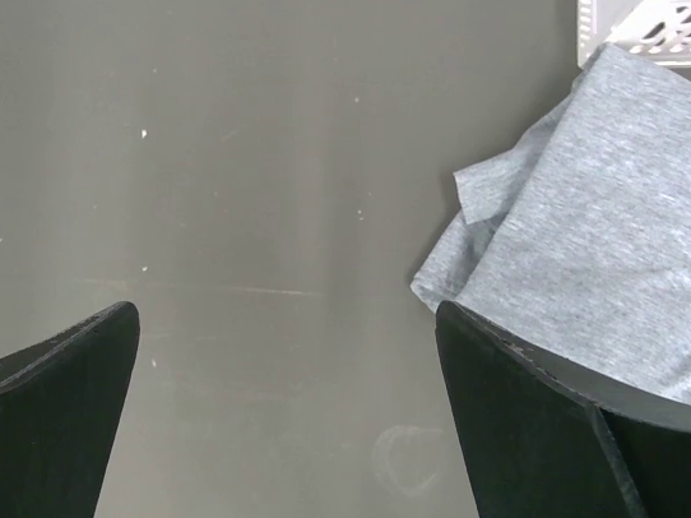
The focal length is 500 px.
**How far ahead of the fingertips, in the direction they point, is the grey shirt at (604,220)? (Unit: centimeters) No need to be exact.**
11 cm.

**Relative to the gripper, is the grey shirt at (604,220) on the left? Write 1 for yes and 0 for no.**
0

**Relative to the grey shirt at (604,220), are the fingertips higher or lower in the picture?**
Lower.

